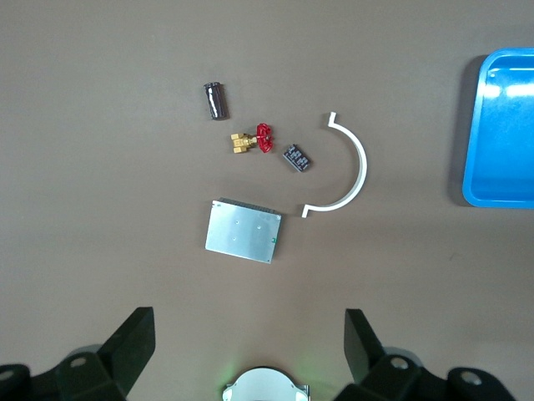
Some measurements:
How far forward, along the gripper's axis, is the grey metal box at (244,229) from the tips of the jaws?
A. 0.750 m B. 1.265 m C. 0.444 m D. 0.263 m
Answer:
C. 0.444 m
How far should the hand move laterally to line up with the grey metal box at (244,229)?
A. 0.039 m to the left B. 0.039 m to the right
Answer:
A. 0.039 m to the left
